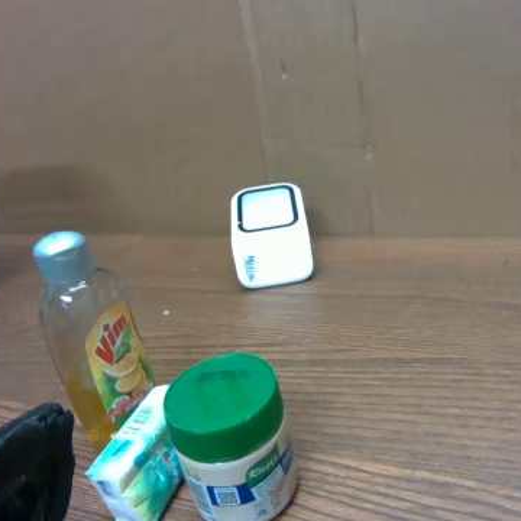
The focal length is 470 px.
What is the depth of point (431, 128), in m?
0.571
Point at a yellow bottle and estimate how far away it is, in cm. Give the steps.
Position in the image: (86, 317)
Opposite edges: (49, 350), (134, 321)
Size in the image = √((134 - 49)² + (350 - 321)²) = 90 px
Real size ≈ 6.0 cm
Depth = focal length · real size / size in the image = 470 · 6.0 / 90 = 31.3 cm
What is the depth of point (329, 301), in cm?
51.1
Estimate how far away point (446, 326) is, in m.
0.442
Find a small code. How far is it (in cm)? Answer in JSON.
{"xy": [198, 489], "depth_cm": 26.6}
